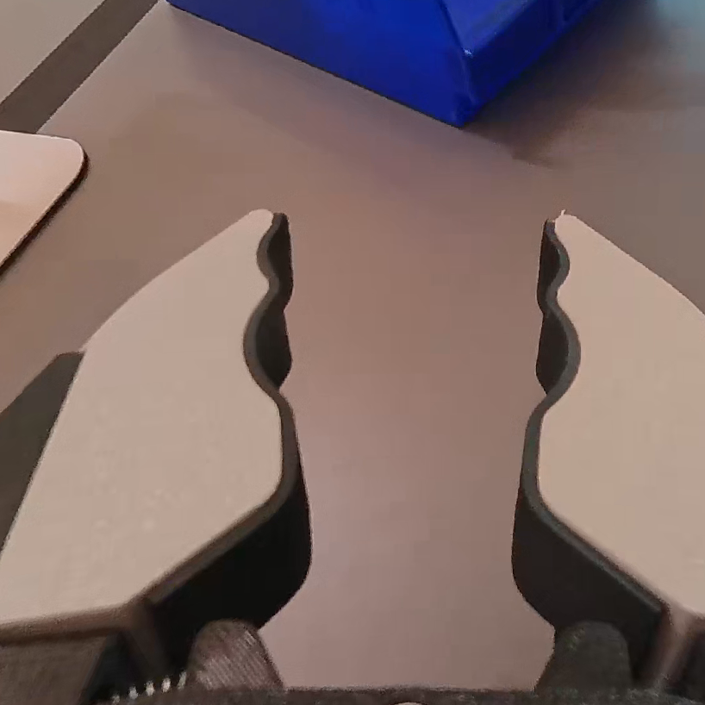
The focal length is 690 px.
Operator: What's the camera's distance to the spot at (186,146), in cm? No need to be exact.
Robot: 37 cm.
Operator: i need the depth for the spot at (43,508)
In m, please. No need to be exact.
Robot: 0.08 m.
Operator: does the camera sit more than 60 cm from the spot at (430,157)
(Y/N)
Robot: N.
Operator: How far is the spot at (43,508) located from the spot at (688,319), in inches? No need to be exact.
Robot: 3 in.
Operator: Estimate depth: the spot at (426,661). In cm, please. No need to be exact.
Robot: 21 cm.
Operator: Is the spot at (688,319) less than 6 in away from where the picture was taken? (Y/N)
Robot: Y.
